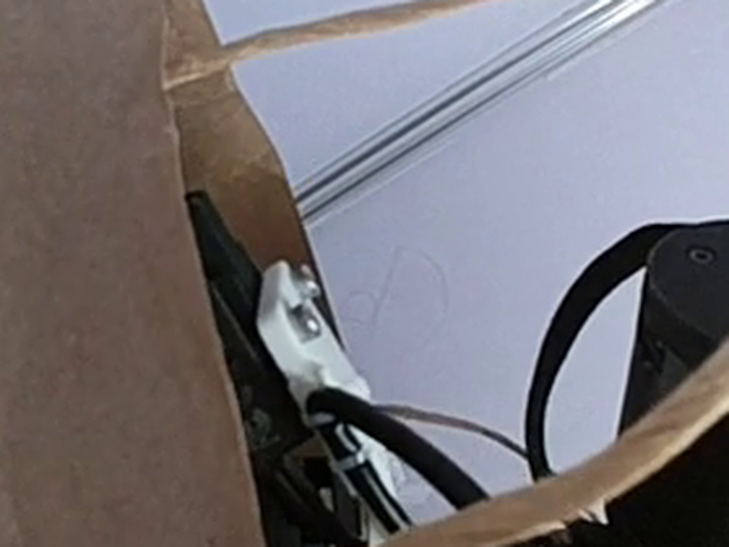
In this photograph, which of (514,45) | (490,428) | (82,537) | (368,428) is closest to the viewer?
(82,537)

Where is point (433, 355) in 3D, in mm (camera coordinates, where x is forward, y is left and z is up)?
(864, -68, -80)

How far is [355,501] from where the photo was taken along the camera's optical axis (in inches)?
6.12

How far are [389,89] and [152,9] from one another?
30.58 inches

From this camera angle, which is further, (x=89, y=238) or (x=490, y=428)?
(x=490, y=428)

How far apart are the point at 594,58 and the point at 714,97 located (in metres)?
0.14

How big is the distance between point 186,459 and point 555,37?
0.87m

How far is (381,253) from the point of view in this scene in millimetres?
925

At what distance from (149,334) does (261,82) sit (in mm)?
725

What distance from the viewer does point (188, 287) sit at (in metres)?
0.10

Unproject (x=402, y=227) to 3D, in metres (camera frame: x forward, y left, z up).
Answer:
(0.924, -0.040, 0.048)

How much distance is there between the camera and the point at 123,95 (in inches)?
4.49

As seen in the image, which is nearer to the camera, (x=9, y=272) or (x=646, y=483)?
(x=9, y=272)

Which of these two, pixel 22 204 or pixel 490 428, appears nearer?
pixel 22 204

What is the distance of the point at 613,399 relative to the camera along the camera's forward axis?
77.3 centimetres

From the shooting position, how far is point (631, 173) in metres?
0.83

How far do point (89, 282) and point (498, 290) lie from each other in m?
0.77

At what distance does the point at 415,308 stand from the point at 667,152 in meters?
0.30

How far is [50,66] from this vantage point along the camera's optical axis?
0.12 meters

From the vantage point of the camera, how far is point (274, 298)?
0.15 m

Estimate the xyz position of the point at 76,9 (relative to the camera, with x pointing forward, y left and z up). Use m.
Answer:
(0.122, 0.042, 0.040)

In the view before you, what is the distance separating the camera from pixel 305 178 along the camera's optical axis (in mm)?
950

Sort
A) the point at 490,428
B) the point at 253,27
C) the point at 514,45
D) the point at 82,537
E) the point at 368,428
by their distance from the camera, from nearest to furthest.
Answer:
the point at 82,537, the point at 368,428, the point at 253,27, the point at 490,428, the point at 514,45
